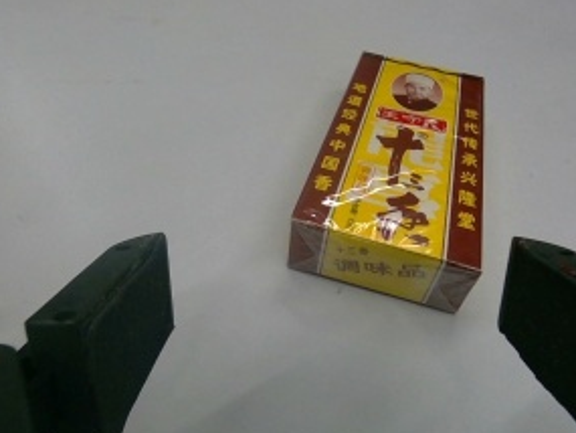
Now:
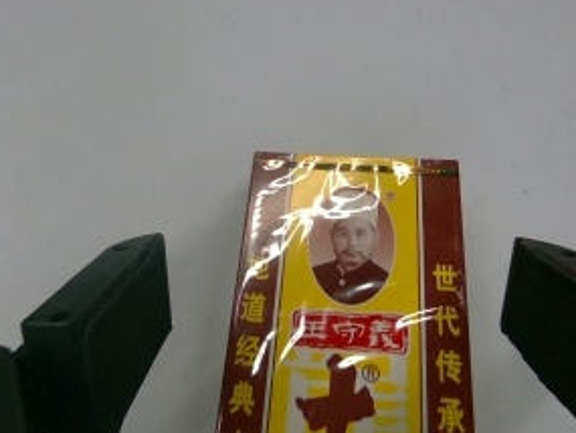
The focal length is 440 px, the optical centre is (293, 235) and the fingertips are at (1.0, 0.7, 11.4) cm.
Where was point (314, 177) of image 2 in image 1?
[397, 66]
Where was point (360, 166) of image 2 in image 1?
[425, 67]
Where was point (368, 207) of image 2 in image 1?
[429, 81]
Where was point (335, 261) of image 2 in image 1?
[406, 95]
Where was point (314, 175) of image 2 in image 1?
[397, 65]
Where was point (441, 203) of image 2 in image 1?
[472, 89]
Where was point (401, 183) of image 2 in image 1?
[449, 77]
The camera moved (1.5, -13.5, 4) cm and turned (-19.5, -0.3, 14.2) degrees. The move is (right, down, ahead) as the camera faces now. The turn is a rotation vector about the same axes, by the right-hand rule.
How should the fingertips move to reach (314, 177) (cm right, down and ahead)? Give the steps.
Same point in image 1: (397, 66)
Lens distortion: small
With the camera's turn undone = (397, 66) rotated by (19.5, 0.3, -14.2) degrees = (348, -168)
Parallax in y = -168 - 177 = -345 px
Pixels from centre = -168 - 235 = -403 px
Depth = (focal length * move down - pixels from centre * move ahead) / parallax = (440 * (-13.5) - (-403) * 4) / (-345) = (-5940 - (-1612)) / (-345) = -4328 / (-345) = 12.5 cm
Right of the camera = (x - centre x) * depth / focal length = (314 - 293) * 12.5 / 440 = 0.6 cm
Down from the camera = (y - centre y) * depth / focal length = (177 - 235) * 12.5 / 440 = -1.6 cm
From the fingertips = (right, down, depth) - fingertips = (0.6, -1.6, 12.5) - (1.0, 0.7, 11.4) = (-0.4, -2.3, 1.1) cm
Between the fingers? no
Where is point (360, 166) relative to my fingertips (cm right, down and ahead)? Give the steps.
Same point in image 1: (425, 67)
Lens distortion: small
With the camera's turn undone = (425, 67) rotated by (19.5, 0.3, -14.2) degrees = (382, -177)
Parallax in y = -177 - 166 = -343 px
Pixels from centre = -177 - 235 = -412 px
Depth = (focal length * move down - pixels from centre * move ahead) / parallax = (440 * (-13.5) - (-412) * 4) / (-343) = (-5940 - (-1648)) / (-343) = -4292 / (-343) = 12.5 cm
Right of the camera = (x - centre x) * depth / focal length = (360 - 293) * 12.5 / 440 = 1.9 cm
Down from the camera = (y - centre y) * depth / focal length = (166 - 235) * 12.5 / 440 = -2.0 cm
From the fingertips = (right, down, depth) - fingertips = (1.9, -2.0, 12.5) - (1.0, 0.7, 11.4) = (0.9, -2.7, 1.1) cm
Between the fingers? no
